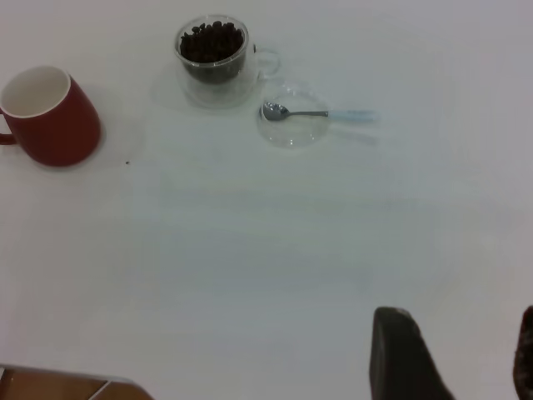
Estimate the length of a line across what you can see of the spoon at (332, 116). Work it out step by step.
Physical span ≈ 13.5 cm
Opposite edges: (262, 110), (376, 120)
Span in the image = √((376 − 262)² + (120 − 110)²) = 114 px
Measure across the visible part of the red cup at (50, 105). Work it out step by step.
Physical span ≈ 10.8 cm
Opposite edges: (50, 67), (50, 165)
Span in the image = 165 − 67 = 98 px
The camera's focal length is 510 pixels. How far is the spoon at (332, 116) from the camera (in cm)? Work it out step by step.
Distance from the camera = focal length × physical span ÷ span in the image = 510 × 13.5 ÷ 114 = 60.4 cm
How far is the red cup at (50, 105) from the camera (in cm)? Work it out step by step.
Distance from the camera = focal length × physical span ÷ span in the image = 510 × 10.8 ÷ 98 = 56.2 cm
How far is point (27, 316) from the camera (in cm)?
49.9
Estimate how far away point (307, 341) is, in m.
0.47
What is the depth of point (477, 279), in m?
0.49
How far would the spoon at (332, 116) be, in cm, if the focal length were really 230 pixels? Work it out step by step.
Distance from the camera = focal length × physical span ÷ span in the image = 230 × 13.5 ÷ 114 = 27.2 cm
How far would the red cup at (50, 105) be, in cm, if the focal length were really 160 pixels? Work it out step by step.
Distance from the camera = focal length × physical span ÷ span in the image = 160 × 10.8 ÷ 98 = 17.6 cm
